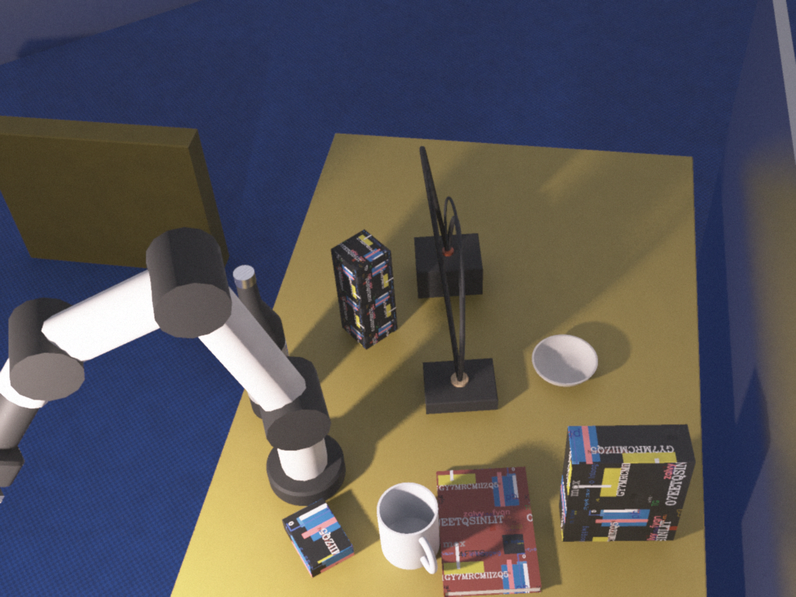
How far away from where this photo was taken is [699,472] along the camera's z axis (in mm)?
1488

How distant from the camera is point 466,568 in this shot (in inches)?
54.59

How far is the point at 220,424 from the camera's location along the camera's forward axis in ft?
8.813

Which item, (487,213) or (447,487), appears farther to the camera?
(487,213)

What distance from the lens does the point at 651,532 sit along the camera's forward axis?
1398 mm

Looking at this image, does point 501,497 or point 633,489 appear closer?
point 633,489

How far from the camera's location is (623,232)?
1.850 m

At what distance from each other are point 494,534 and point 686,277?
0.627m

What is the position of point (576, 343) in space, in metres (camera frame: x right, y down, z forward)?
(0.295, 0.075, 1.650)

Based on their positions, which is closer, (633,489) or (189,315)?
(189,315)

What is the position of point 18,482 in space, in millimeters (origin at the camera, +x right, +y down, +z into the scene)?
(-989, 479, 2596)

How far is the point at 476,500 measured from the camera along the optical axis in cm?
146.0

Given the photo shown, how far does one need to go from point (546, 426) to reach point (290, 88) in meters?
2.475

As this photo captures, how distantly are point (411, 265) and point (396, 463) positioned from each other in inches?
16.91

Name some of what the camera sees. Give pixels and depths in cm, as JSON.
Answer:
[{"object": "box", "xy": [318, 537], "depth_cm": 141.8}, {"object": "book", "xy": [487, 532], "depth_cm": 142.3}]

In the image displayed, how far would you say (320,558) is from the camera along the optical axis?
4.578ft

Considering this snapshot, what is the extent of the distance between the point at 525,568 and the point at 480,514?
10.3 cm

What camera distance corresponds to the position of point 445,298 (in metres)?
1.575
